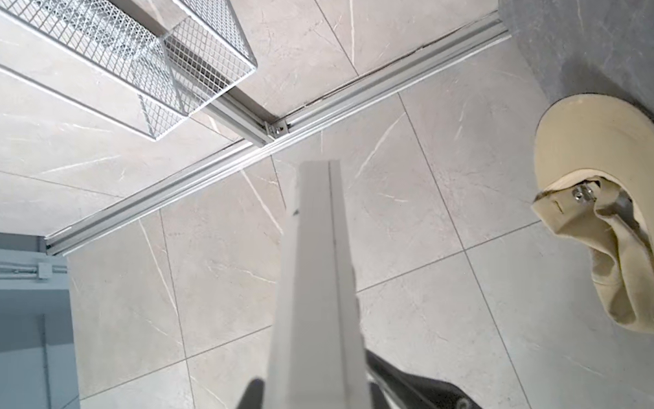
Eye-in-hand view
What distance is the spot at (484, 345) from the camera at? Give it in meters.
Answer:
0.640 m
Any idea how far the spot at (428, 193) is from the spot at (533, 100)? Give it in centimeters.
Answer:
20.8 cm
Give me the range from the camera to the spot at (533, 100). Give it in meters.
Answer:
0.661 m
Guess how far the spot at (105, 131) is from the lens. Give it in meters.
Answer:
0.615 m
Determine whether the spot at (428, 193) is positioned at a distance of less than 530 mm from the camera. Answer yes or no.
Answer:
no
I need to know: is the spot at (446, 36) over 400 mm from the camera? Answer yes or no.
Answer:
yes
